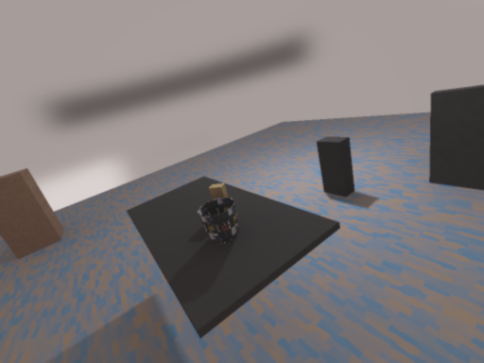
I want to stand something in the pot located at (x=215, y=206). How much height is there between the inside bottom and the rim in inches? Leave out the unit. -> 5.2
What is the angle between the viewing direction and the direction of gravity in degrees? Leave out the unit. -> 70
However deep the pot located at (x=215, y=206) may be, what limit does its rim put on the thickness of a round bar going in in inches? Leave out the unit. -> 5.8
